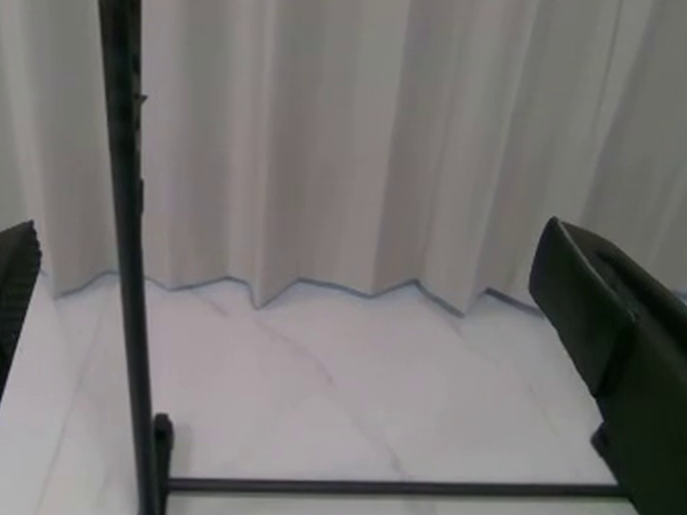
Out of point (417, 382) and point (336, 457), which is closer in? point (336, 457)
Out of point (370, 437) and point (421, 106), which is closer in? point (370, 437)
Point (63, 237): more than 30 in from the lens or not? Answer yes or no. yes
